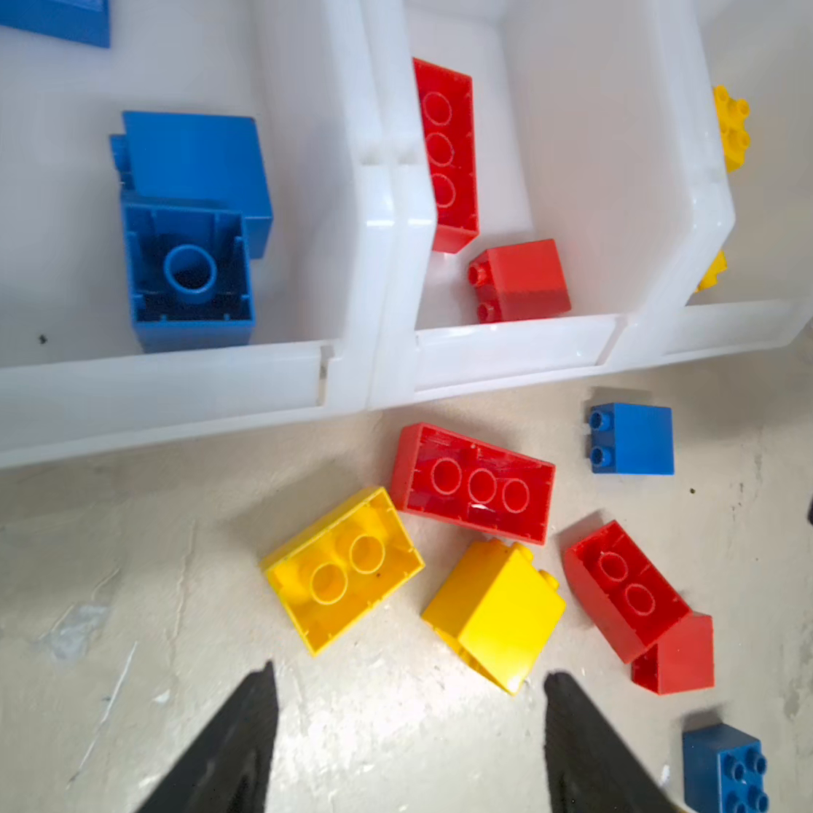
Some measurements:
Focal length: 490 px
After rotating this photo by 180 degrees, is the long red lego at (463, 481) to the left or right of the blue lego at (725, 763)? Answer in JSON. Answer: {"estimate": "right"}
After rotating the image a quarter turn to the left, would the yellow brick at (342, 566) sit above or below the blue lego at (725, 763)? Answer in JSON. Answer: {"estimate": "below"}
